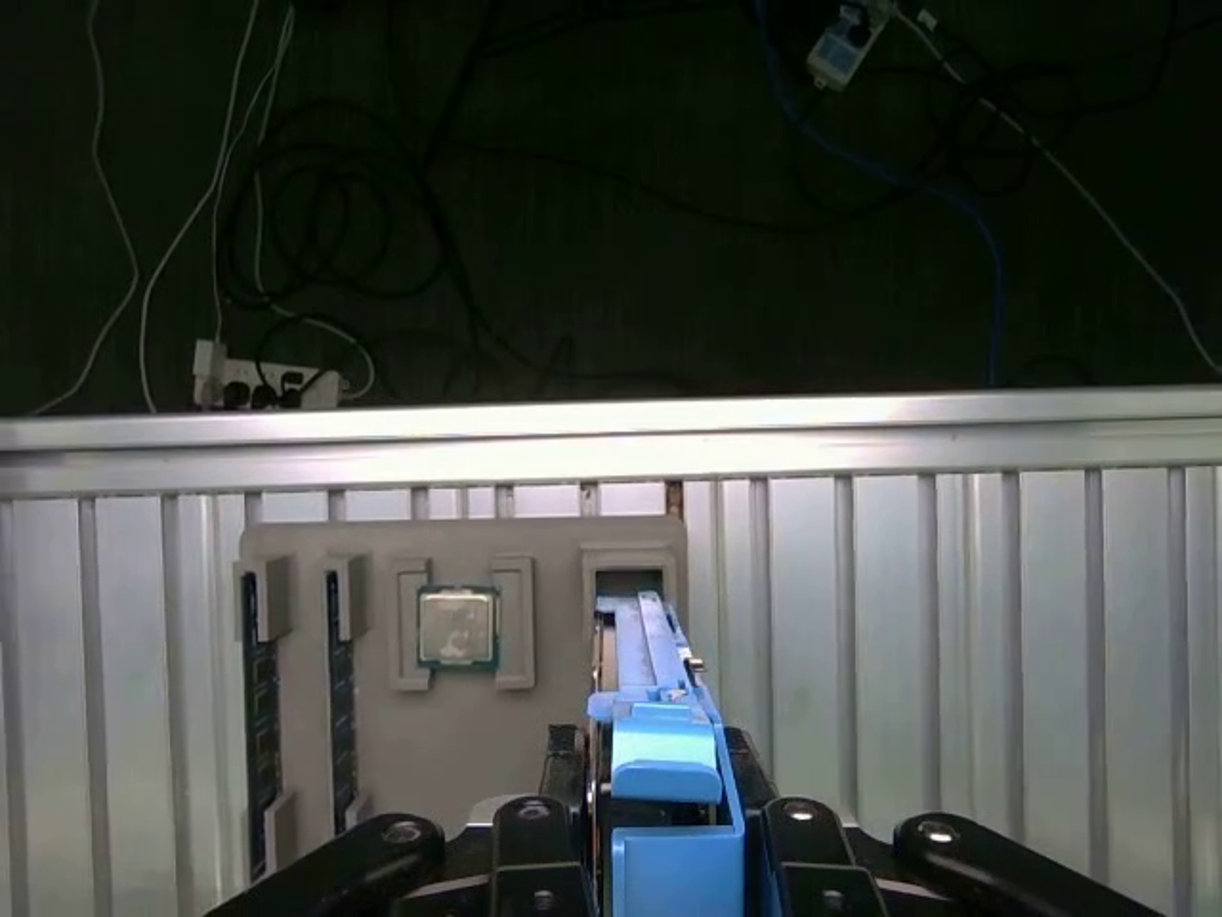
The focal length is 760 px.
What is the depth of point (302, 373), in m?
1.173
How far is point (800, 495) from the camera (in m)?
0.353
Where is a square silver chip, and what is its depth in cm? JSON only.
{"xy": [455, 616], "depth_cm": 33.4}
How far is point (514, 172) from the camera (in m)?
1.173
